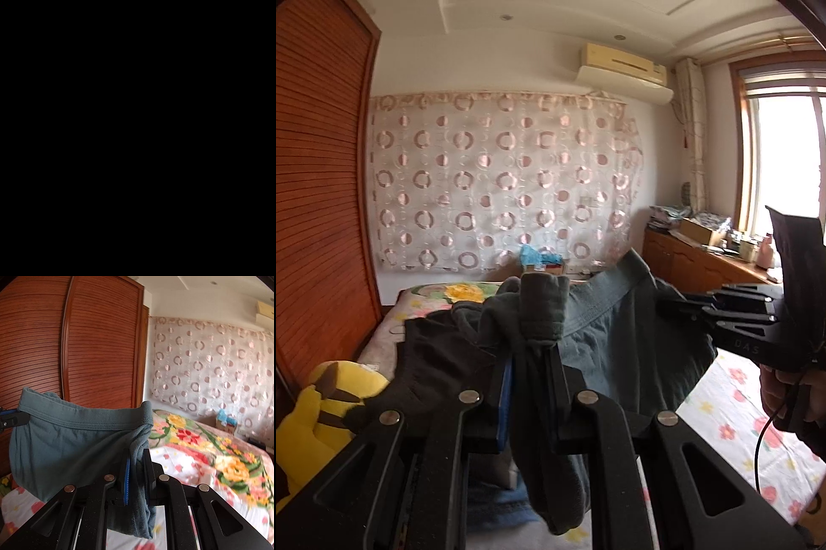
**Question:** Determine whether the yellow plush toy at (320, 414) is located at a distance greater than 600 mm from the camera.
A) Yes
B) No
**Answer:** B

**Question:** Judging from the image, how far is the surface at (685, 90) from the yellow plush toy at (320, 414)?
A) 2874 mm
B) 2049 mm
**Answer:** A

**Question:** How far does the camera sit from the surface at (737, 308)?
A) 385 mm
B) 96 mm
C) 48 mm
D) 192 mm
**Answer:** D

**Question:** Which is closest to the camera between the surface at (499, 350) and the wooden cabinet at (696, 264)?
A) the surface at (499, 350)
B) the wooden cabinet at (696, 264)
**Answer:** A

